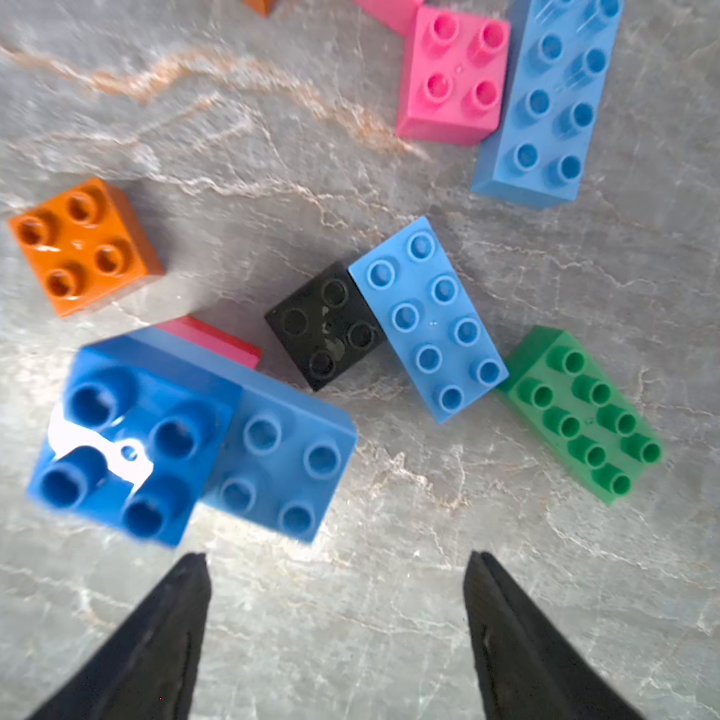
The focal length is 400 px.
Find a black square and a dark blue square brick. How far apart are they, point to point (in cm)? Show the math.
Black square: pixel (326, 325), depth ≈ 13.9 cm
Dark blue square brick: pixel (128, 448), depth ≈ 8.4 cm
Difference across the image ≈ 4.9 cm
Depth difference = 13.9 - 8.4 = 5.5 cm
Distance = √(difference across the image² + depth difference²) = √(4.9² + 5.5²) = 7.4 cm
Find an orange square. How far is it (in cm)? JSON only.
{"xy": [86, 247], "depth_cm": 12.9}
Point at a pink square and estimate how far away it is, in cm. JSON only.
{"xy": [452, 76], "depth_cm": 13.4}
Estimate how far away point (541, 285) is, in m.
0.17
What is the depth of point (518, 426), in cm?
17.4
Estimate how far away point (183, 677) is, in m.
0.09
